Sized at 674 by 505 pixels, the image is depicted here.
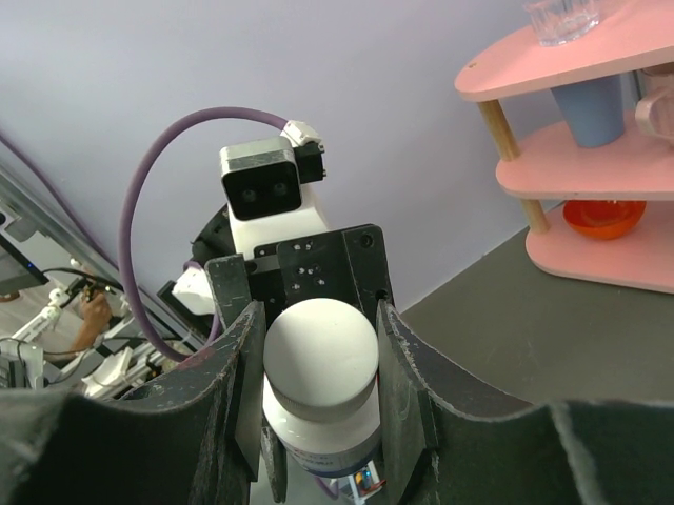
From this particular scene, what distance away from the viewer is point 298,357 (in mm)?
129

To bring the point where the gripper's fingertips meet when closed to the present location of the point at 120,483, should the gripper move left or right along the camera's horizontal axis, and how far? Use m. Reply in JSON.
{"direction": "left", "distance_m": 0.018}

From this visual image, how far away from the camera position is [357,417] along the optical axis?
14.8cm

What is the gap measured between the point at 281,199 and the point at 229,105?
47.6cm

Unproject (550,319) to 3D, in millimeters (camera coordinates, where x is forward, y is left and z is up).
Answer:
(651, -339, -101)

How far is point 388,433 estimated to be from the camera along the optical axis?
0.10 meters

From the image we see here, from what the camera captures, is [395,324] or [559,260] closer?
[395,324]

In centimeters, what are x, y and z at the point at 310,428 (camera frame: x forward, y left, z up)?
(14.6, 1.0, -6.1)

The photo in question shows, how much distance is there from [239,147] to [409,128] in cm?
56.1

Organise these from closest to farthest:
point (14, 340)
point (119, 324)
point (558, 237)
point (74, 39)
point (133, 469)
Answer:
1. point (133, 469)
2. point (74, 39)
3. point (14, 340)
4. point (558, 237)
5. point (119, 324)

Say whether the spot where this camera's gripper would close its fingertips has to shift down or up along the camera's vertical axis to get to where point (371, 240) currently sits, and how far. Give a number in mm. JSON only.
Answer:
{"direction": "up", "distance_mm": 29}

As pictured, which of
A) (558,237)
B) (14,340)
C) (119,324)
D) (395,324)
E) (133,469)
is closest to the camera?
(133,469)

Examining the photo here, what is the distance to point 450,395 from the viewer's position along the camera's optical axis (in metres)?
0.07

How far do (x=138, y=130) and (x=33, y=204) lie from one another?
0.662 ft

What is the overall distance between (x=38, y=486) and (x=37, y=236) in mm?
786

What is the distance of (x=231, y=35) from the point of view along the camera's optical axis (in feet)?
1.99

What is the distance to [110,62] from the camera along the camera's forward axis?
588 mm

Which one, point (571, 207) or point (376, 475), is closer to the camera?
point (376, 475)

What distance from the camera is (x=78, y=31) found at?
563mm

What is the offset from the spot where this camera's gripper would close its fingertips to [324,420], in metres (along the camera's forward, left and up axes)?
(-0.018, 0.000, -0.032)

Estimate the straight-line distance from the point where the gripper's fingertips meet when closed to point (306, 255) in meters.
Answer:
0.09

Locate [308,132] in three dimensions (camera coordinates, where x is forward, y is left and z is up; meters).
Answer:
(0.253, 0.018, 0.076)

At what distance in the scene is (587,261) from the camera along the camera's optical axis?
65.4cm

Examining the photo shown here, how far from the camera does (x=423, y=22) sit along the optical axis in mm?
659

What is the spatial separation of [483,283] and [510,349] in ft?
0.54

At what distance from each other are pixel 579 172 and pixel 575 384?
11.46 inches

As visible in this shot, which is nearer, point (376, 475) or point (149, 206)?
point (376, 475)
